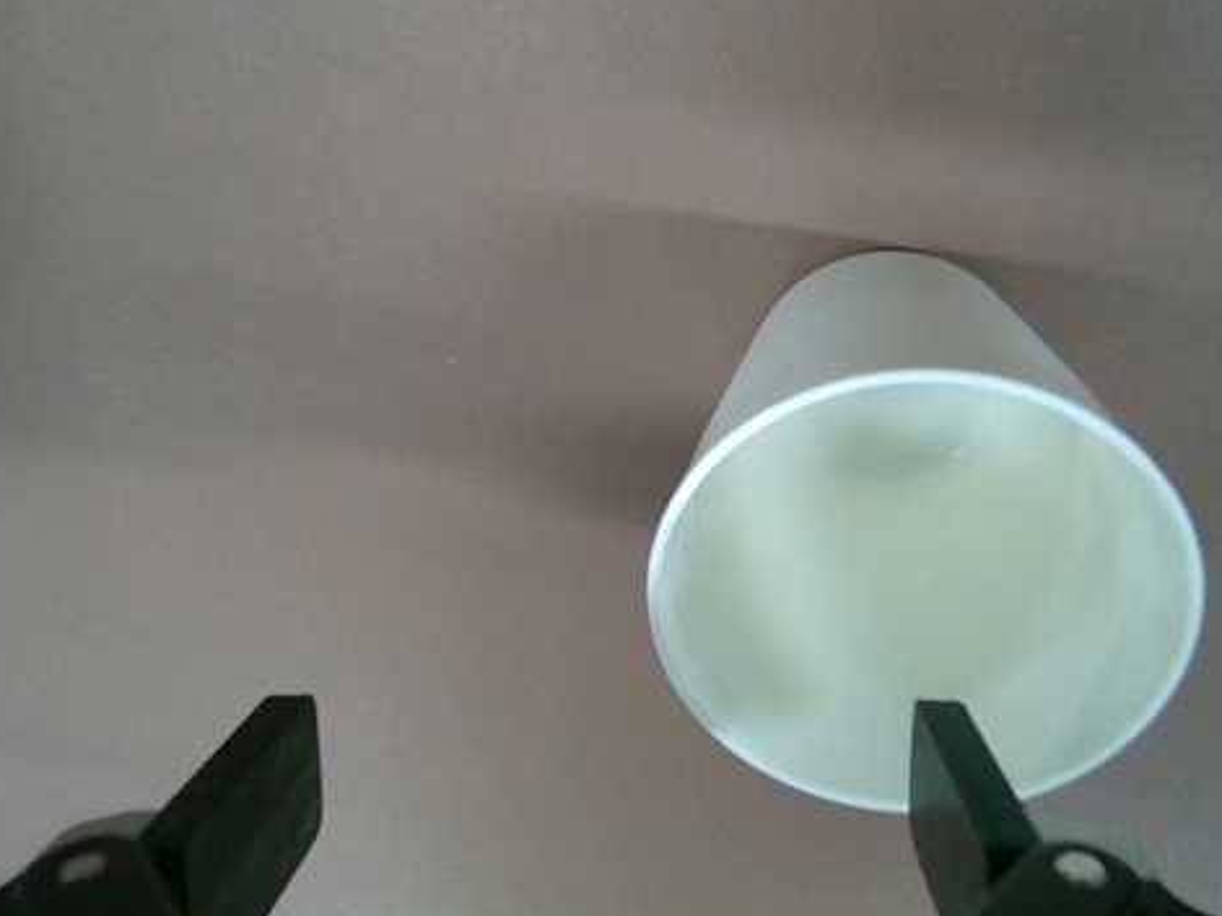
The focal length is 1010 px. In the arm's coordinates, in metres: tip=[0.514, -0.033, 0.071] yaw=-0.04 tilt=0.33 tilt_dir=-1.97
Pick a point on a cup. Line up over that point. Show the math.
Cup: pixel (1059, 577)
Going straight down, the gripper lands at: (673, 504)
Gap right in the picture ~ 0.073 m
Gap up in the picture ~ 0.022 m, after correcting for the viewing angle (in raw pixels, the point is below the landing spot)
Picture right, in the arm's axes = (cos(yaw), sin(yaw)) = (cos(-0.04), sin(-0.04)) = (0.999, -0.040)
Picture up, in the arm's axes = (-sin(yaw), cos(yaw)) = (0.040, 0.999)
Move = gap right * picture right + gap up * picture up = 0.073 * (0.999, -0.040) + 0.022 * (0.040, 0.999) = (0.074, 0.019) m
Target = tip + move = (0.514, -0.033) + (0.074, 0.019) = (0.588, -0.014) m
Distance to move = sqrt(0.074**2 + 0.019**2) = 0.076 m
Lined up to begin with (within 0.02 m)? 0.076 >= 0.02, so no
